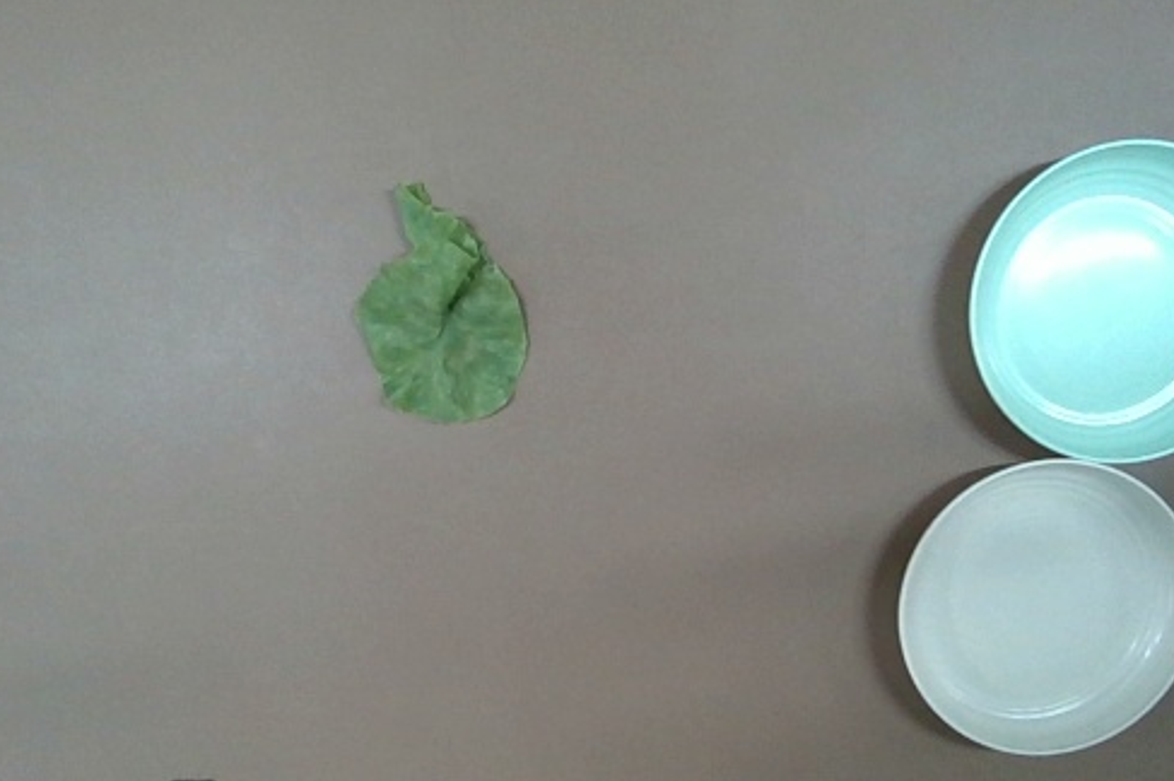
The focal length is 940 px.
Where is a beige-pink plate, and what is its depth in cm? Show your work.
Location: (1049, 608)
Edge pixels: (1049, 461), (1049, 755)
Size in the image = 755 - 461 = 294 px
Real size ~ 19.7 cm
Distance from the camera = focal length * real size / size in the image = 940 * 19.7 / 294 = 63.0 cm
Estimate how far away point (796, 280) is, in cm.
59.4
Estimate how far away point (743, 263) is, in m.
0.592
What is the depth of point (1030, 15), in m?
0.574
